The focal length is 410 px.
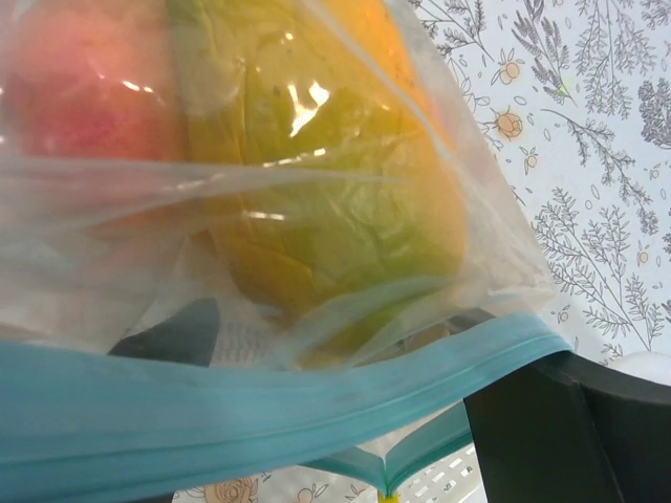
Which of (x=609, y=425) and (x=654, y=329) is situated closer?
(x=609, y=425)

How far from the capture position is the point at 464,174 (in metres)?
0.268

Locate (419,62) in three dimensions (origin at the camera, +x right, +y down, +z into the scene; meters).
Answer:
(0.054, -0.125, 0.263)

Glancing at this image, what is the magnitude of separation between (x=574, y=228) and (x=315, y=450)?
274 millimetres

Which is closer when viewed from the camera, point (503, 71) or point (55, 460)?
point (55, 460)

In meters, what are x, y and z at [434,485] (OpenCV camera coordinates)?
(0.063, 0.146, 0.260)

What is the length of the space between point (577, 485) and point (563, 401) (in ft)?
0.046

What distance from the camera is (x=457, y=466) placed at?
26.4 centimetres

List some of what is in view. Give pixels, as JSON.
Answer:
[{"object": "yellow-green fruit", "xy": [336, 199]}, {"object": "pale blue zip strip", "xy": [262, 419]}]

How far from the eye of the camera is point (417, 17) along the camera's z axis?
26.5cm

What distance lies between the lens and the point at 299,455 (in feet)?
0.282

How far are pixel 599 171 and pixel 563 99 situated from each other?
0.058 m

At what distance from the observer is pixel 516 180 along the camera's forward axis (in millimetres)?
280

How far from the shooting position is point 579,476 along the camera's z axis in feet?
0.230

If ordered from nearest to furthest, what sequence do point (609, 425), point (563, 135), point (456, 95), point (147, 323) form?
point (609, 425) → point (147, 323) → point (456, 95) → point (563, 135)

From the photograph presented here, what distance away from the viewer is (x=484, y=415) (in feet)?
0.374

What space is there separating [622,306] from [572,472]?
0.282 meters

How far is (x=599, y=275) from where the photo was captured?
0.294m
